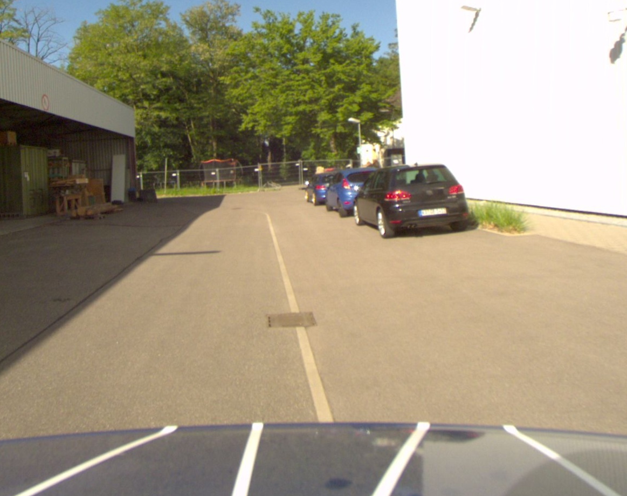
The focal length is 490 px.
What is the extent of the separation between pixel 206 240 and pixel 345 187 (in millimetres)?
4772

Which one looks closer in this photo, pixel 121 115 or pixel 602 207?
pixel 602 207

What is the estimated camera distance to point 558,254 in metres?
8.32

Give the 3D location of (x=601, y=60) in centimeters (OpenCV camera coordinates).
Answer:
(571, -380, 1019)

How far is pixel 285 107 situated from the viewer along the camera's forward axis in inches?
1477

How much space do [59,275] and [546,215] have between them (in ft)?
36.5

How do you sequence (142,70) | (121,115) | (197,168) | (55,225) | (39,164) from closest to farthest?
(55,225)
(39,164)
(121,115)
(142,70)
(197,168)

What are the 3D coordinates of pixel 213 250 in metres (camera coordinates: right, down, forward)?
(-2.24, 0.05, 10.56)

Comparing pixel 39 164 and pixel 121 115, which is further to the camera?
pixel 121 115

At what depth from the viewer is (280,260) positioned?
382 inches

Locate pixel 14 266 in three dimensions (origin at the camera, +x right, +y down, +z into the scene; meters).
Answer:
(-5.79, 0.38, 8.98)

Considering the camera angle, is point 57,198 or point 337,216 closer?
point 337,216

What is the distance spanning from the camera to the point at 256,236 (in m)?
13.1

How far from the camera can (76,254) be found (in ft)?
33.1

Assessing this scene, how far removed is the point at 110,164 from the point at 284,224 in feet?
56.7

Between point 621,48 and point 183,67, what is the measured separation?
42.2m

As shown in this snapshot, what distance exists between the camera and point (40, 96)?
1500cm

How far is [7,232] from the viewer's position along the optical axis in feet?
46.5

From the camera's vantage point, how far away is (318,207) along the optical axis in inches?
812

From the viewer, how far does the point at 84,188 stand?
833 inches

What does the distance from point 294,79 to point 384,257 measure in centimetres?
3217

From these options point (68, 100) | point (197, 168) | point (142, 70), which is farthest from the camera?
point (197, 168)

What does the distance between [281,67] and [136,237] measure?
28302mm
